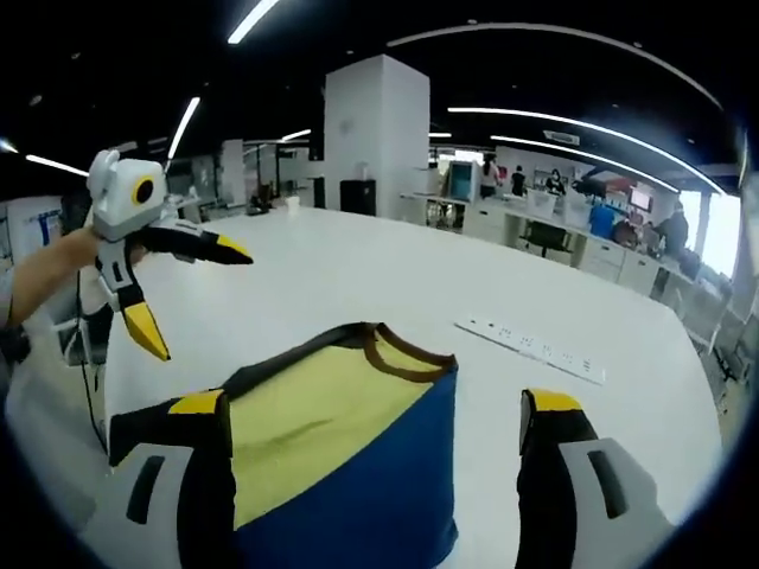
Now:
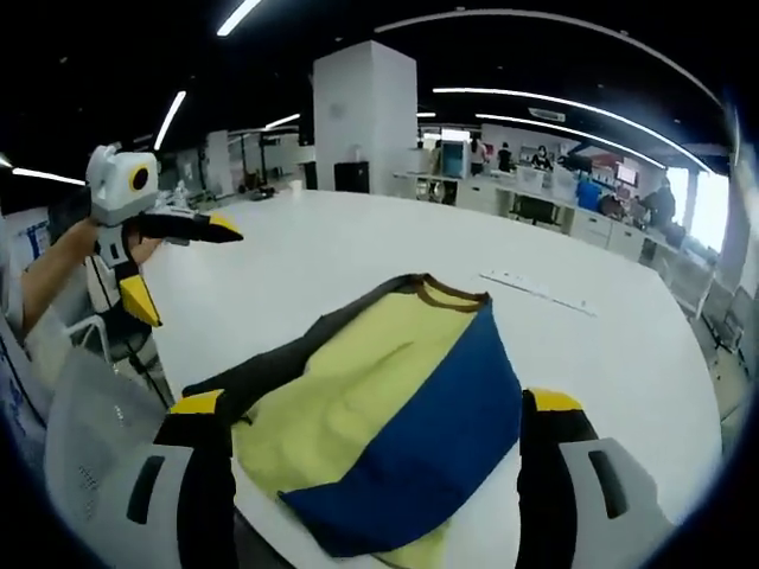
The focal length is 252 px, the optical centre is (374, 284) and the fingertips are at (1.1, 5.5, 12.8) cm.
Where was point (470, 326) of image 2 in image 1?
[418, 403]
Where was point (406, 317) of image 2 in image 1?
[343, 379]
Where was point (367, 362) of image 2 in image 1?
[274, 437]
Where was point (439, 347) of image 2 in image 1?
[371, 429]
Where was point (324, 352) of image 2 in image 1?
[232, 413]
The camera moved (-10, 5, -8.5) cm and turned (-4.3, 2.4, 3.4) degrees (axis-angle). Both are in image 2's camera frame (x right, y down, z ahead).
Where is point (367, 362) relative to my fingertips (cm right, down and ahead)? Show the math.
Same point in image 1: (274, 437)
Lens distortion: too large to triangulate
Depth ≈ 30.3 cm
Right of the camera ≈ -1.0 cm
Down from the camera ≈ 9.6 cm
From the fingertips = (right, down, depth) - fingertips = (-1.0, 9.6, 30.3) - (1.1, 5.5, 12.8) = (-2.1, 4.1, 17.5) cm
Between the fingers? no
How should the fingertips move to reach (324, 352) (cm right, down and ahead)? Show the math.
Same point in image 1: (232, 413)
Lens distortion: too large to triangulate
Depth ≈ 29.0 cm
Right of the camera ≈ -6.1 cm
Down from the camera ≈ 8.1 cm
From the fingertips = (right, down, depth) - fingertips = (-6.1, 8.1, 29.0) - (1.1, 5.5, 12.8) = (-7.2, 2.6, 16.2) cm
Between the fingers? no
